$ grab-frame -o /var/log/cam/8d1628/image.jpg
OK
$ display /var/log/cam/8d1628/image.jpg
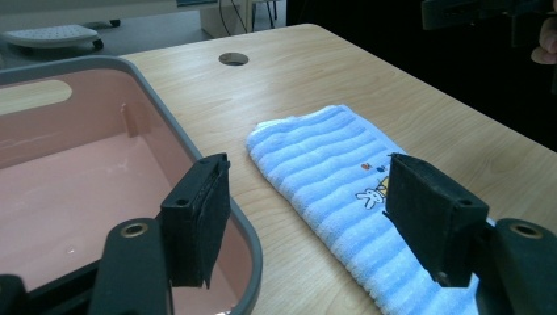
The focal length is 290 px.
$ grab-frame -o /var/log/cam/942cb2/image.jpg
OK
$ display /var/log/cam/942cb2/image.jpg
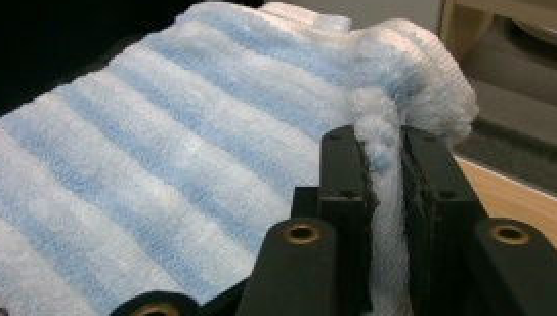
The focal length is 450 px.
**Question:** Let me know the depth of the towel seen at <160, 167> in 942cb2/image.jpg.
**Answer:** 129 millimetres

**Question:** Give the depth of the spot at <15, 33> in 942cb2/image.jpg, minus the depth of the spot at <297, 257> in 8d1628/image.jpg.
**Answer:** 945 millimetres

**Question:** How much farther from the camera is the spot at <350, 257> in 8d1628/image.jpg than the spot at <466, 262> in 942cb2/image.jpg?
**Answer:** 152 millimetres

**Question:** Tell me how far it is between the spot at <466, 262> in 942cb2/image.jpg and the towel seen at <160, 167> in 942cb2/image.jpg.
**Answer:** 87 millimetres

